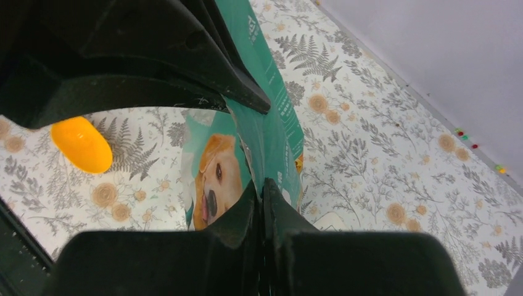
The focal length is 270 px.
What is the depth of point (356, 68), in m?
0.58
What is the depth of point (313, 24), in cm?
60.1
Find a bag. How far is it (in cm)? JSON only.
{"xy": [258, 135], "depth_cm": 15.5}
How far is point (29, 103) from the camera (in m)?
0.07
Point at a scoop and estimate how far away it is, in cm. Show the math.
Location: (81, 142)
Opposite edges: (68, 158), (97, 130)
Apparent size = √((97 − 68)² + (158 − 130)²) = 40 px
Real size ≈ 6.0 cm
Distance from the camera = focal length × real size ÷ apparent size = 270 × 6.0 ÷ 40 = 40.5 cm
